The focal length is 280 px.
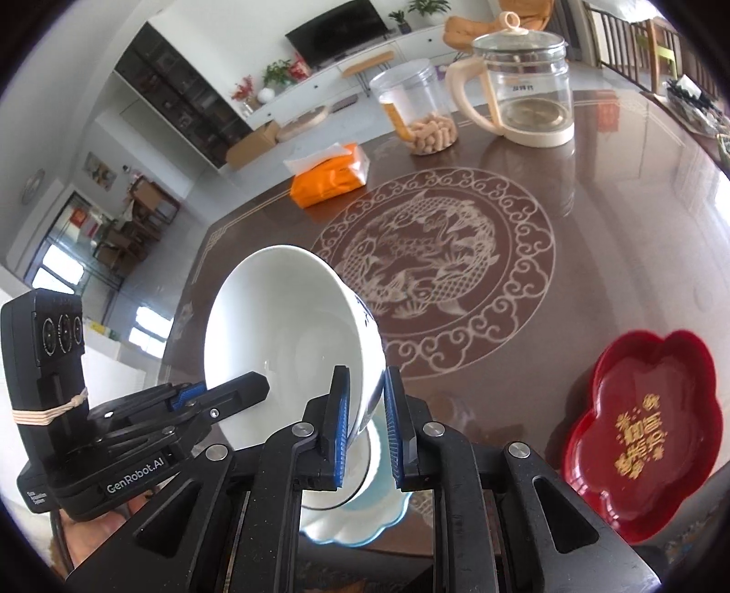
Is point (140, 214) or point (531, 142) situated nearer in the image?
point (531, 142)

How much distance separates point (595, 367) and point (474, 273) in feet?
0.573

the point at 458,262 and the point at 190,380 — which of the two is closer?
the point at 458,262

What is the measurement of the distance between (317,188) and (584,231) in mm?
436

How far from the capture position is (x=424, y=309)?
0.310 m

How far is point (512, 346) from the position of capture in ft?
0.801

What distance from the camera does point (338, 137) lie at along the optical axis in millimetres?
1819

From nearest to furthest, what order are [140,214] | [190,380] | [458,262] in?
1. [458,262]
2. [190,380]
3. [140,214]

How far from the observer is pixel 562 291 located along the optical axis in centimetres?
23.8

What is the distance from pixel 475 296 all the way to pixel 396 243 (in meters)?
0.138

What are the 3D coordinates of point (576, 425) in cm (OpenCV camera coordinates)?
(15.8, 9.1, 14.6)

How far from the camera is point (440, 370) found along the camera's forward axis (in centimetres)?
27.0

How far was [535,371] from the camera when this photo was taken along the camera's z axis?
0.222 meters

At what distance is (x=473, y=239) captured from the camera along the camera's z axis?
0.319 meters

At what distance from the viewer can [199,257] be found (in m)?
0.712

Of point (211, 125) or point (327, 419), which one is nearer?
point (327, 419)

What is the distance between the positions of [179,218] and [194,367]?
384.0cm

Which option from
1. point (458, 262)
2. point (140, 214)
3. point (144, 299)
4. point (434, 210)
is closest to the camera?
point (458, 262)

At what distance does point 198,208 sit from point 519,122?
3.570 m

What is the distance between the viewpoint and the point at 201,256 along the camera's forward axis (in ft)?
2.334

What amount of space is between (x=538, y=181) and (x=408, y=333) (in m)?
0.280

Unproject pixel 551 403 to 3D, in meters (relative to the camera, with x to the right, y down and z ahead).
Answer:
(0.173, 0.093, 0.200)

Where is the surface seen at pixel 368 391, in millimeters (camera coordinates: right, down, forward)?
(3, 32, 98)
